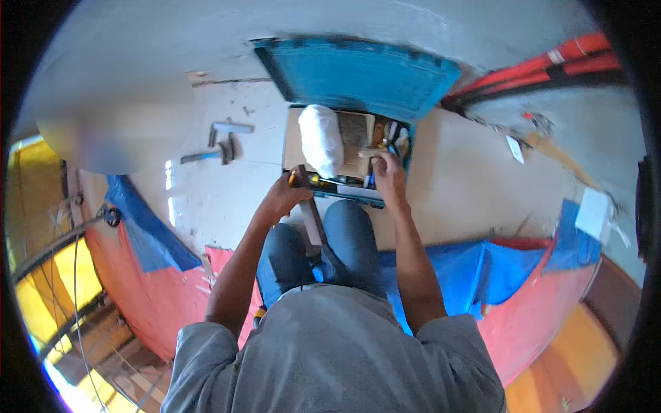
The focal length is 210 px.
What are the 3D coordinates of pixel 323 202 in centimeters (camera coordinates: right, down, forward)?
(-2.1, -2.2, 69.4)

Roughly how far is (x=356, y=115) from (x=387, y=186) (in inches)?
10.51

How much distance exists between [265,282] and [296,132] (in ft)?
1.53

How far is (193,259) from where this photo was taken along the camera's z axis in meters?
0.95

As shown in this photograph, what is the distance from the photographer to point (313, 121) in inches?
21.33

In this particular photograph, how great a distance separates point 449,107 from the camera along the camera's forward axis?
62.5 centimetres

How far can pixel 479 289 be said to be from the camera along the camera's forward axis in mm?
766

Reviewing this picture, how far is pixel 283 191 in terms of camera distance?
442 millimetres

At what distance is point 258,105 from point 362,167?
0.46 meters

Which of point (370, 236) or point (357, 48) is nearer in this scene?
point (357, 48)

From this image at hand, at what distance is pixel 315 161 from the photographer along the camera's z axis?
619mm

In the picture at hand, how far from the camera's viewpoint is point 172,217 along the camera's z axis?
0.88m

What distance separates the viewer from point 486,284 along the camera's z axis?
0.78 meters

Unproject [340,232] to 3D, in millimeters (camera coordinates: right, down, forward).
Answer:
(32, 72, 644)

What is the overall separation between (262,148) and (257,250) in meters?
0.48

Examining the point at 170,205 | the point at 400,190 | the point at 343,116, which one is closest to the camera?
the point at 400,190

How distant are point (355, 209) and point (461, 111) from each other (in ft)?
1.81

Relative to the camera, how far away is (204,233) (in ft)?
2.90

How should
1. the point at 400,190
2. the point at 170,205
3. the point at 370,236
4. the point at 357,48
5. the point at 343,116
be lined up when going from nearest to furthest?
the point at 357,48 < the point at 400,190 < the point at 343,116 < the point at 370,236 < the point at 170,205

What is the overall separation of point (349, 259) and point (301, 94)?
1.634 ft

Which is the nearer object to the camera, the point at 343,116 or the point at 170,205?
the point at 343,116

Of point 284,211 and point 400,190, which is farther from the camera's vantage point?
point 400,190

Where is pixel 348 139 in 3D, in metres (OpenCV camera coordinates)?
(0.057, -0.211, 0.616)
